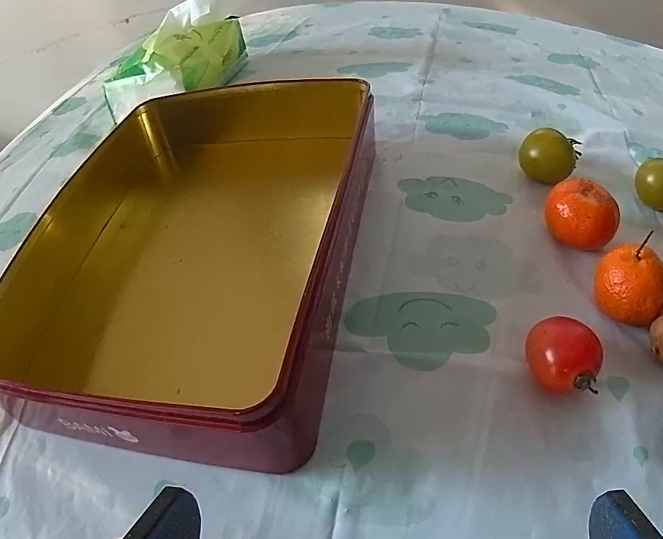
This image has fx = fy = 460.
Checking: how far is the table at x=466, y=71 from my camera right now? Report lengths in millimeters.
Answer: 403 mm
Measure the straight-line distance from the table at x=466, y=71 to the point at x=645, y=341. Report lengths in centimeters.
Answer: 31.2 cm
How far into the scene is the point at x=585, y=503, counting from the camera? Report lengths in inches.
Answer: 5.6 in
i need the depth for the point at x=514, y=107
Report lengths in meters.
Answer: 0.349 m
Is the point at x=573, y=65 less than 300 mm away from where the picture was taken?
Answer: no
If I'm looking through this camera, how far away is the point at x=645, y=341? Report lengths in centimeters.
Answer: 18.7 cm
